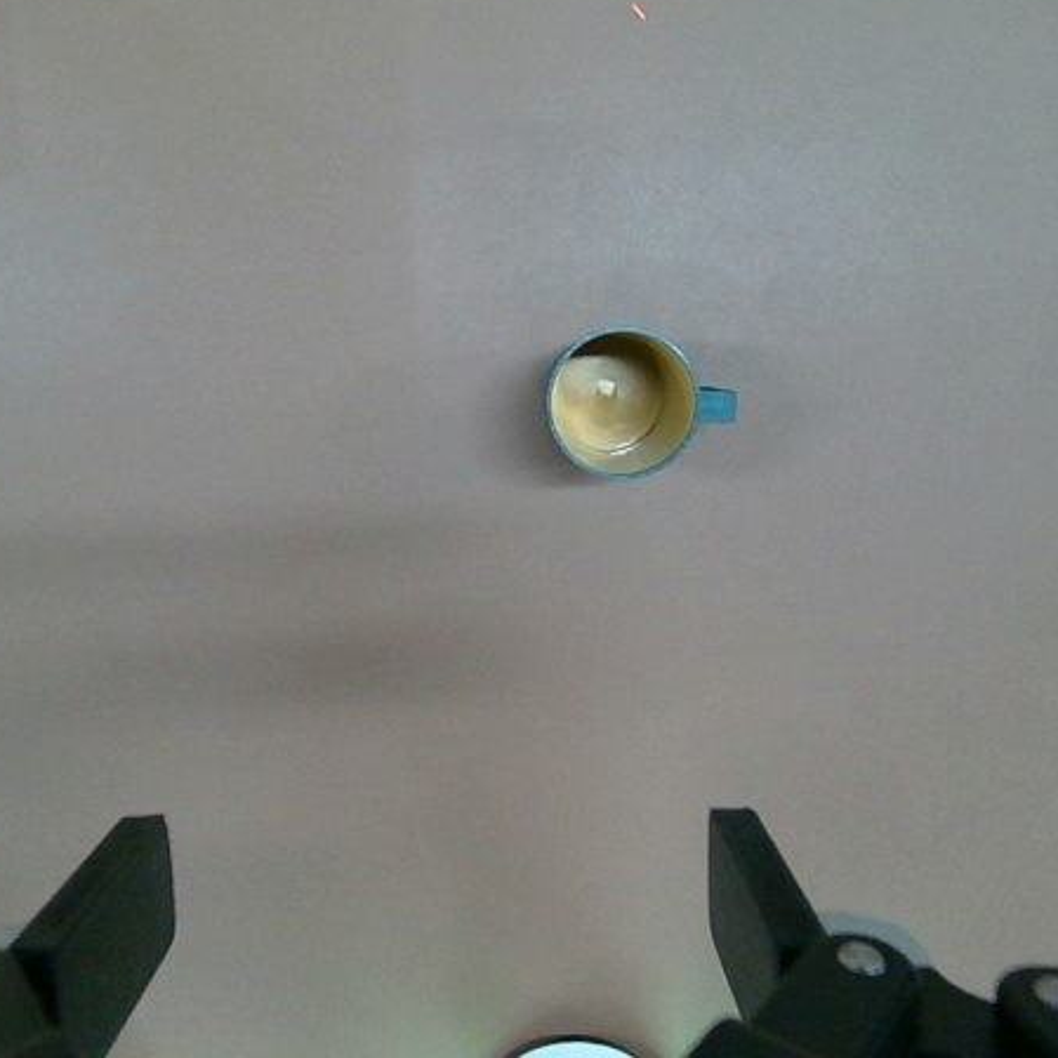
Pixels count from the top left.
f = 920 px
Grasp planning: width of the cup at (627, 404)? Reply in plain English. The true width of the cup at (627, 404) is 3.7 inches.
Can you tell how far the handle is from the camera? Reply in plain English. From where the picture was taken, the handle is about 22.1 inches away.
